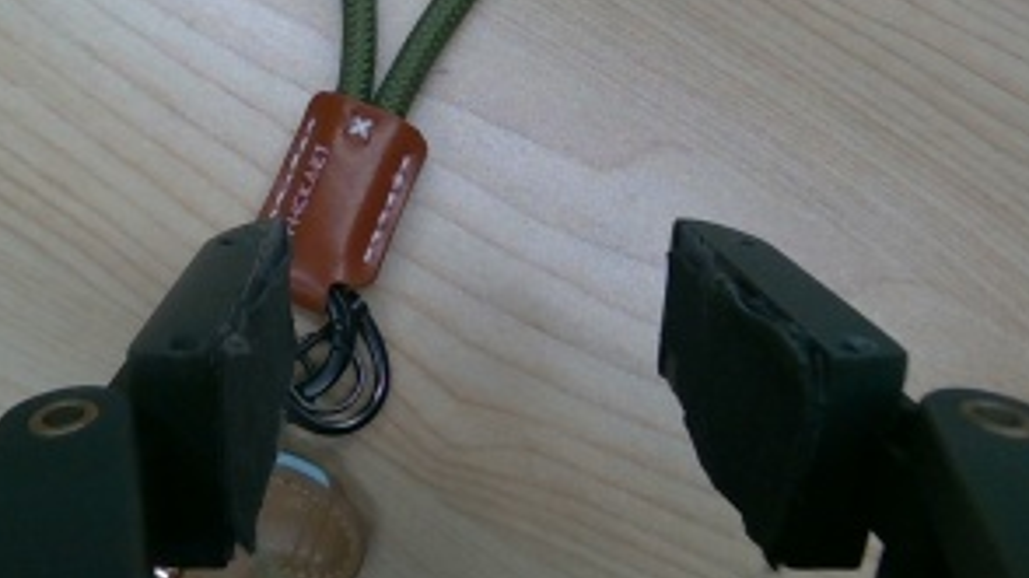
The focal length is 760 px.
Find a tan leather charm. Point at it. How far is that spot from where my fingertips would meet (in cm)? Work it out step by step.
Where the fingertips would meet: pixel (478, 278), depth ~ 11.2 cm
Tan leather charm: pixel (355, 155), depth ~ 14.1 cm
Ahead = object depth - fingertip depth = 14.1 - 11.2 = 2.9 cm
Right of the fingertips ~ -2.1 cm
Down from the fingertips ~ -2.1 cm
Distance = sqrt(ahead**2 + right**2 + down**2) = sqrt(2.9**2 + (-2.1)**2 + (-2.1)**2) = 4.2 cm
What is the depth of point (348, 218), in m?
0.140
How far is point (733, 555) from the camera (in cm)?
14.7
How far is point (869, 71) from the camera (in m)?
0.157
